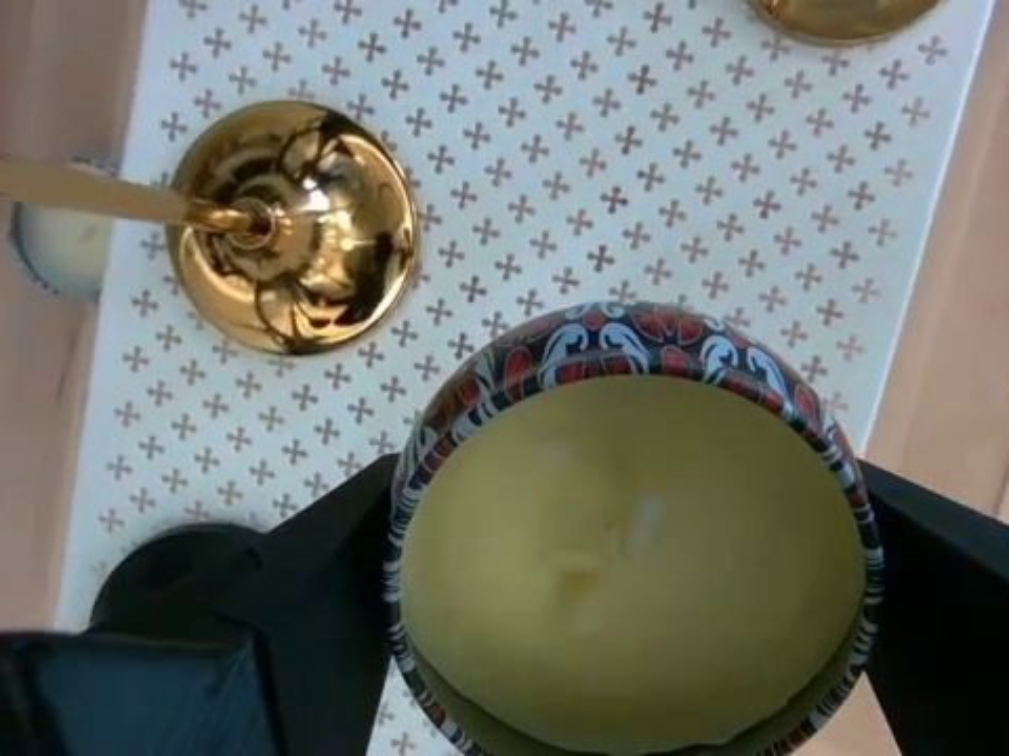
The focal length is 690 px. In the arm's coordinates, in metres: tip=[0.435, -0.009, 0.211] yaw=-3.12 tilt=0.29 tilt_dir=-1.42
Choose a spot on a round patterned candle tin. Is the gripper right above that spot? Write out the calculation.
Round patterned candle tin: at (627, 557)
Where the gripper would land: (629, 496)
Offset right in the picture ~ -0.001 m
Offset up in the picture ~ -0.002 m
Picture right, in the arm's axes = (cos(yaw), sin(yaw)) = (cos(-3.12), sin(-3.12)) = (-1.000, -0.022)
Picture up, in the arm's axes = (-sin(yaw), cos(yaw)) = (0.022, -1.000)
Move = offset right * picture right + offset up * picture up = -0.001 * (-1.000, -0.022) + (-0.002) * (0.022, -1.000) = (0.001, 0.002) m
Goal = tip + move = (0.435, -0.009) + (0.001, 0.002) = (0.436, -0.007) m
Length of the move = sqrt(0.001**2 + 0.002**2) = 0.002 m
Lined up (within 0.02 m)? 0.002 < 0.02, so yes
